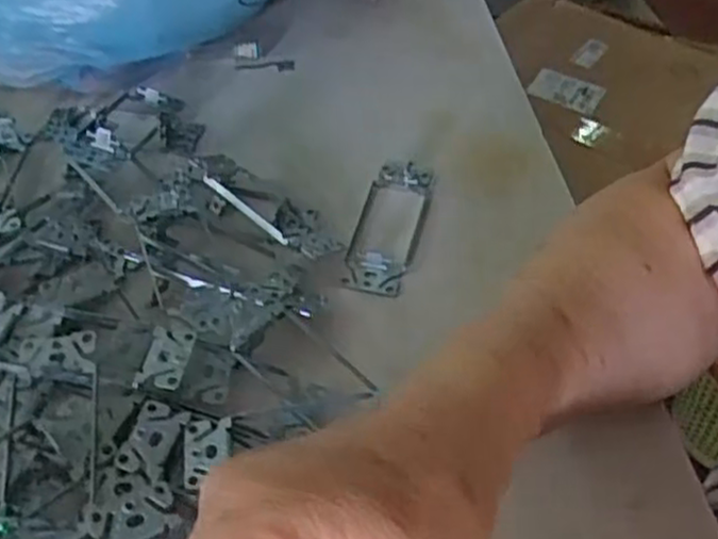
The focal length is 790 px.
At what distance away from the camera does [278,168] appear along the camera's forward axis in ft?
1.657

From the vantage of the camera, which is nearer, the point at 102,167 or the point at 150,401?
the point at 150,401

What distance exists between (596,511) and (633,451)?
0.122 ft

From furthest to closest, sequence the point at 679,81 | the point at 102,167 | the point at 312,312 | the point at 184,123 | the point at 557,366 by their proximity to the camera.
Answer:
1. the point at 679,81
2. the point at 184,123
3. the point at 102,167
4. the point at 312,312
5. the point at 557,366

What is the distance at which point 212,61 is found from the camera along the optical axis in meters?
0.572

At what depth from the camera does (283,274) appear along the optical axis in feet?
1.418

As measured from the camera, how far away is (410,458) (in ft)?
0.774

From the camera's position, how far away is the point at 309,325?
0.402 meters

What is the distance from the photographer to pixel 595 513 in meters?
0.354

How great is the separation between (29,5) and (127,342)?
0.840ft

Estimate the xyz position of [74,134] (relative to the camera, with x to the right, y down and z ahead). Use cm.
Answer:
(-17.9, -8.5, 49.8)

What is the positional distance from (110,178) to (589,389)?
0.308 m

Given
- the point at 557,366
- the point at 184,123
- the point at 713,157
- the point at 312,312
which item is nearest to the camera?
the point at 557,366

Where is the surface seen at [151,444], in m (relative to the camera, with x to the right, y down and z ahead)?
(-0.090, 0.076, 0.349)

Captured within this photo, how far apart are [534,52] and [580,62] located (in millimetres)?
72

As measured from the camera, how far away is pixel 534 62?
120.5cm

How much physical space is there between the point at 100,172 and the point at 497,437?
0.316 metres

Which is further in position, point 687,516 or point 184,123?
point 184,123

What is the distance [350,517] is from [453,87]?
41.3 centimetres

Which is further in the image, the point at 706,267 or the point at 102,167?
the point at 102,167

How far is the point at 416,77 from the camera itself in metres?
0.576

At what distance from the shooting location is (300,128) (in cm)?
54.8

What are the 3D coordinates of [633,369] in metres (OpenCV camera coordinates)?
(0.117, 0.042, 0.333)
